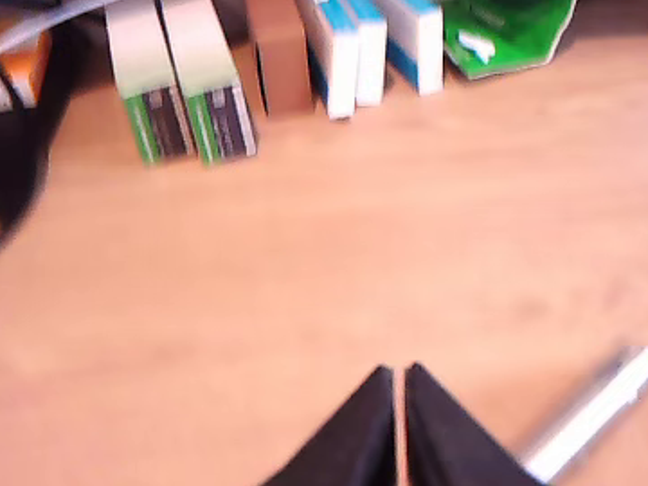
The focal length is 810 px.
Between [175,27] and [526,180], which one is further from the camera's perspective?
[175,27]

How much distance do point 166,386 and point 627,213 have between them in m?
0.22

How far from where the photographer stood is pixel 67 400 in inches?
13.12

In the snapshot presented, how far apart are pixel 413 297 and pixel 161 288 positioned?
11.7 cm

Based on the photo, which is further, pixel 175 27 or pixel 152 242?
pixel 175 27

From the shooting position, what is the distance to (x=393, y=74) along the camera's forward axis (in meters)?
0.52

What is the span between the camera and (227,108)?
0.44 metres

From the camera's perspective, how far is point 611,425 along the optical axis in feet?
0.94

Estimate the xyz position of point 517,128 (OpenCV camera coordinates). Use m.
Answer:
(0.109, -0.065, 0.450)

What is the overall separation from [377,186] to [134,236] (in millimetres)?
126

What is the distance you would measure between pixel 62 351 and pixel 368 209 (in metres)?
0.16

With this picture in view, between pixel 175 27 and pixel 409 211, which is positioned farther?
pixel 175 27

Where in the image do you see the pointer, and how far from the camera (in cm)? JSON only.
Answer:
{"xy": [589, 413], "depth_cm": 28.2}

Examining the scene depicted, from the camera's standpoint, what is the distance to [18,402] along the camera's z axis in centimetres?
33.7

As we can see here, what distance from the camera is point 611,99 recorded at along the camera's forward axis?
18.12 inches

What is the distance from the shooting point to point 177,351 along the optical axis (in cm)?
34.7

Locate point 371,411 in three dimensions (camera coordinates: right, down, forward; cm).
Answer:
(0.7, 2.3, 11.3)

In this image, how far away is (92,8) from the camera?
0.54 m
